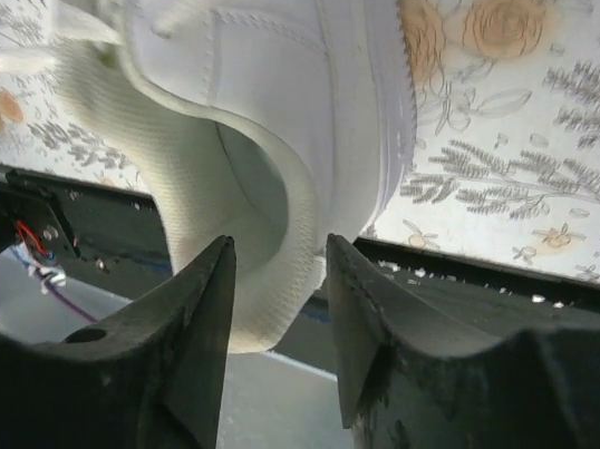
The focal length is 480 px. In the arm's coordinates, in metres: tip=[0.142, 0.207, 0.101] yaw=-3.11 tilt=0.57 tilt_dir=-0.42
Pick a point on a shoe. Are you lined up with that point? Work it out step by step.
Shoe: pixel (230, 61)
Where the gripper would land: (293, 229)
Error right in the picture ~ -0.015 m
Error up in the picture ~ 0.057 m
Picture right, in the arm's axes = (cos(yaw), sin(yaw)) = (cos(-3.11), sin(-3.11)) = (-1.000, -0.032)
Picture up, in the arm's axes = (-sin(yaw), cos(yaw)) = (0.032, -1.000)
Move = error right * picture right + error up * picture up = -0.015 * (-1.000, -0.032) + 0.057 * (0.032, -1.000) = (0.017, -0.057) m
New position = tip + move = (0.142, 0.207) + (0.017, -0.057) = (0.159, 0.150) m
Length of the move = sqrt(0.017**2 + (-0.057)**2) = 0.059 m
Lined up (within 0.02 m)? 0.059 >= 0.02, so no
